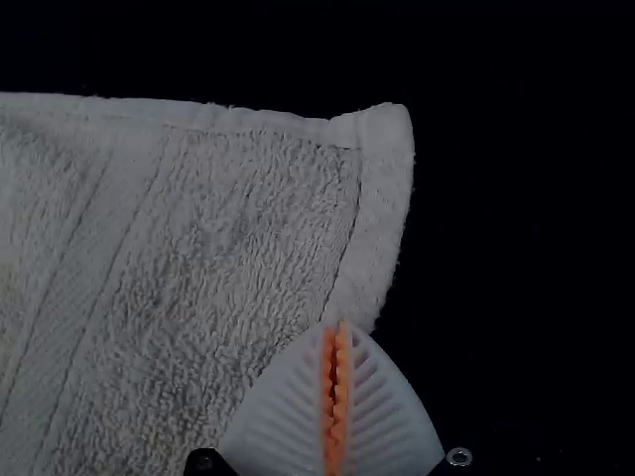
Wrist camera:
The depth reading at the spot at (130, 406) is 11.8 cm.
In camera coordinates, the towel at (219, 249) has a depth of 13.0 cm.
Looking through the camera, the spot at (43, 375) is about 12.4 cm away.
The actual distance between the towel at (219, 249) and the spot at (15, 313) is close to 6.6 cm.
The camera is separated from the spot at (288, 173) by 13.4 cm.
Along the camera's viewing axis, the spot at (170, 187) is 13.9 cm out.
